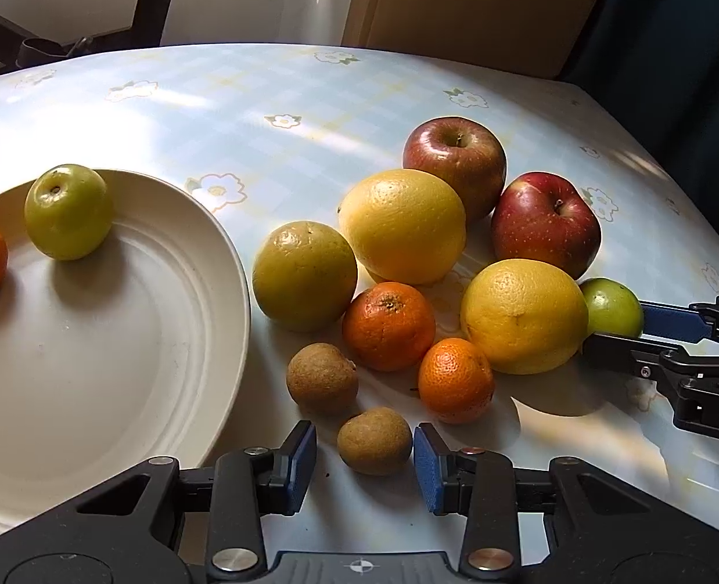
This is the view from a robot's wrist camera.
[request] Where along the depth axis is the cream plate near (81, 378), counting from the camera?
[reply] Roughly 15.5 centimetres.
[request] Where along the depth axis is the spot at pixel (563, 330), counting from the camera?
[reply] Roughly 17.3 centimetres.
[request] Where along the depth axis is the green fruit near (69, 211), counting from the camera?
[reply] Roughly 16.2 centimetres.
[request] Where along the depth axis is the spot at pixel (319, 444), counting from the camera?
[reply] Roughly 16.7 centimetres.
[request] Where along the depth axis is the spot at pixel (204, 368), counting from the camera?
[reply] Roughly 16.6 centimetres.
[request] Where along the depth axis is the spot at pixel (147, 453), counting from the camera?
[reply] Roughly 14.4 centimetres.
